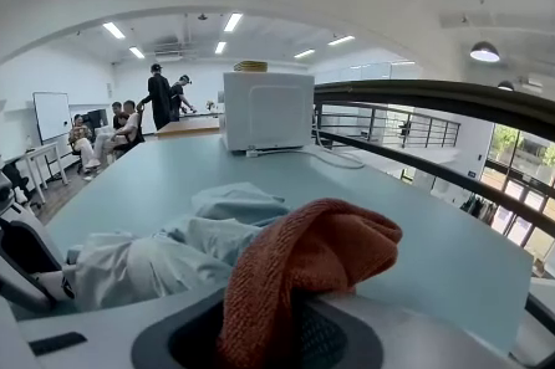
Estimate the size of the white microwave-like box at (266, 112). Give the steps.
Real size ≈ 24.6 cm
Edges: (266, 72), (266, 149)
Size in pixels = 149 - 72 = 77 px
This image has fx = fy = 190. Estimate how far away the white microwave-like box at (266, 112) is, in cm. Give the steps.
Depth = focal length * real size / size in pixels = 190 * 24.6 / 77 = 60.7 cm
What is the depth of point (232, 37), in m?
4.405
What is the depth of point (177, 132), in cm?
138.0
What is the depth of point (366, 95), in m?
0.577
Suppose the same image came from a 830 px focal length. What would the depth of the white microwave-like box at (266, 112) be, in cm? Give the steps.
Depth = focal length * real size / size in pixels = 830 * 24.6 / 77 = 265.2 cm
